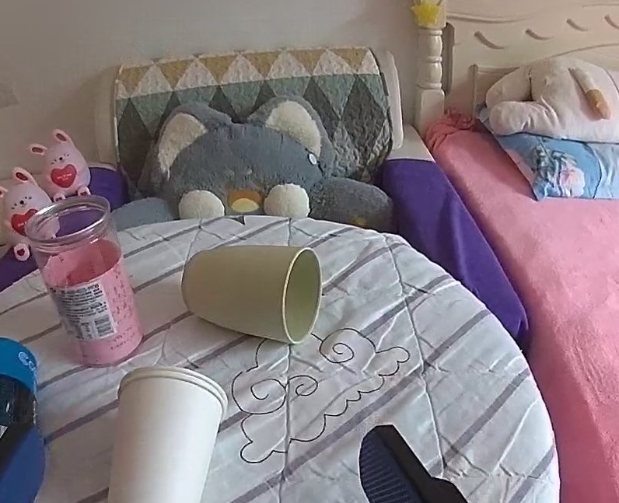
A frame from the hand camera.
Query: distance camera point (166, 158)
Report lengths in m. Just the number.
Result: 1.044
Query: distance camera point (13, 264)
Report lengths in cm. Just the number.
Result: 75.8
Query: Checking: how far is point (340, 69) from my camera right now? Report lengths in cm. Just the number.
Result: 113.5
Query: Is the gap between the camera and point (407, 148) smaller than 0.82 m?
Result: No.
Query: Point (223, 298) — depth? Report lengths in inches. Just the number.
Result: 15.2
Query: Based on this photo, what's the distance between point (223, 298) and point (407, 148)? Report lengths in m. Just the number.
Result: 0.889
